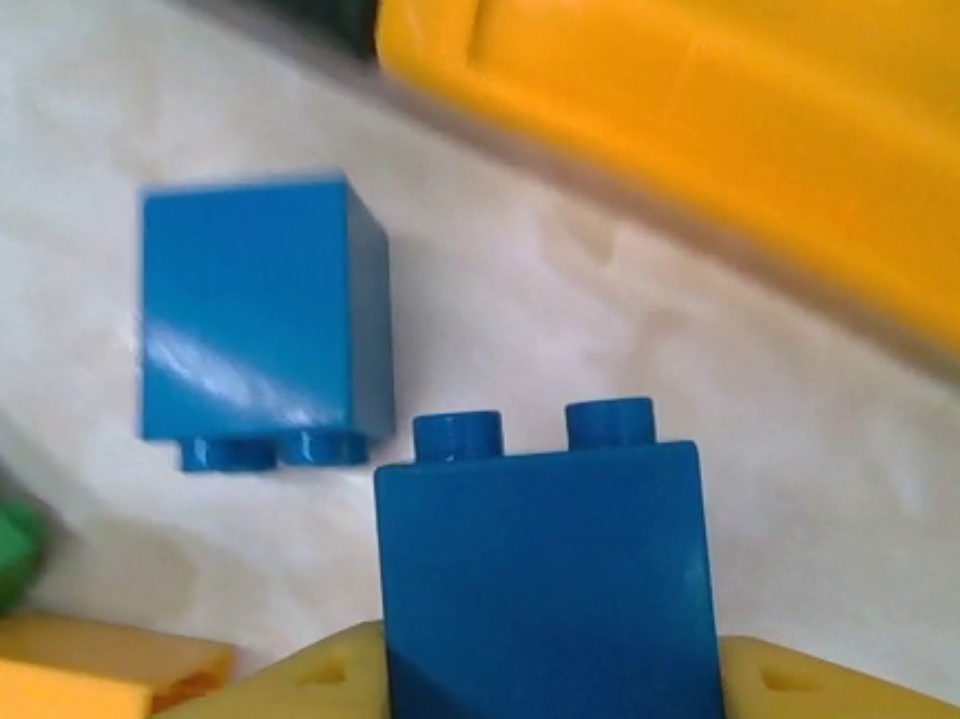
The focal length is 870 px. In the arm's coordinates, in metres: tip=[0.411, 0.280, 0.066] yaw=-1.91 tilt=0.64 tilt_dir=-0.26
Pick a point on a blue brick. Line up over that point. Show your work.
Blue brick: at (554, 642)
Where the gripper would land: (548, 681)
Offset right in the picture ~ 0.000 m
Offset up in the picture ~ 0.005 m
Picture right, in the arm's axes = (cos(yaw), sin(yaw)) = (cos(-1.91), sin(-1.91)) = (-0.333, -0.943)
Picture up, in the arm's axes = (-sin(yaw), cos(yaw)) = (0.943, -0.333)
Move = offset right * picture right + offset up * picture up = 0.000 * (-0.333, -0.943) + 0.005 * (0.943, -0.333) = (0.005, -0.002) m
New position = tip + move = (0.411, 0.280) + (0.005, -0.002) = (0.416, 0.278) m
Distance to move = sqrt(0.005**2 + (-0.002)**2) = 0.005 m
Lined up already (within 0.02 m)? 0.005 < 0.02, so yes
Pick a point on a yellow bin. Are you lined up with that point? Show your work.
Yellow bin: at (764, 111)
Where the gripper would land: (548, 681)
Offset right in the picture ~ 0.028 m
Offset up in the picture ~ 0.070 m
Picture right, in the arm's axes = (cos(yaw), sin(yaw)) = (cos(-1.91), sin(-1.91)) = (-0.333, -0.943)
Picture up, in the arm's axes = (-sin(yaw), cos(yaw)) = (0.943, -0.333)
Move = offset right * picture right + offset up * picture up = 0.028 * (-0.333, -0.943) + 0.070 * (0.943, -0.333) = (0.057, -0.050) m
New position = tip + move = (0.411, 0.280) + (0.057, -0.050) = (0.468, 0.230) m
Distance to move = sqrt(0.057**2 + (-0.050)**2) = 0.076 m
Lined up (within 0.02 m)? 0.076 >= 0.02, so no
